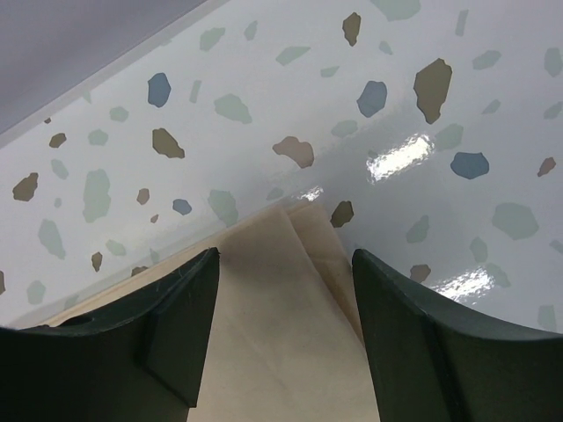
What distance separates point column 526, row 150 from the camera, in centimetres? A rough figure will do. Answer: 15 cm
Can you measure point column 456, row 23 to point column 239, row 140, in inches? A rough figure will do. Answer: 4 in
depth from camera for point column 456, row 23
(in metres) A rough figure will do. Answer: 0.14 m
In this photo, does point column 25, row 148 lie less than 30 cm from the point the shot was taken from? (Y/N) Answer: Y
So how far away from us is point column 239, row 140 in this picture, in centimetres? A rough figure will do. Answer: 16 cm
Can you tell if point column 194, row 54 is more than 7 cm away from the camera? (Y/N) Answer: Y
